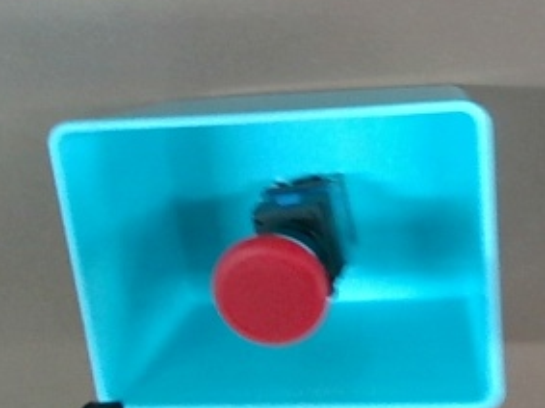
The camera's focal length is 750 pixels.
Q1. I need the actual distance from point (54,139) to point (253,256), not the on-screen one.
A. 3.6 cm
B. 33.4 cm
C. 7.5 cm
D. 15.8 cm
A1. C

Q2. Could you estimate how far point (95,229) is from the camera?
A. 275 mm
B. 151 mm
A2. A

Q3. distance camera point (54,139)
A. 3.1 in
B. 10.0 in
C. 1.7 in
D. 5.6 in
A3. B

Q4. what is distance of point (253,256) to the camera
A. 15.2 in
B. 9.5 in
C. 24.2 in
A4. B

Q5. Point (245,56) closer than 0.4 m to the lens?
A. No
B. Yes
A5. B

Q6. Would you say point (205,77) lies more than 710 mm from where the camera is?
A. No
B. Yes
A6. A

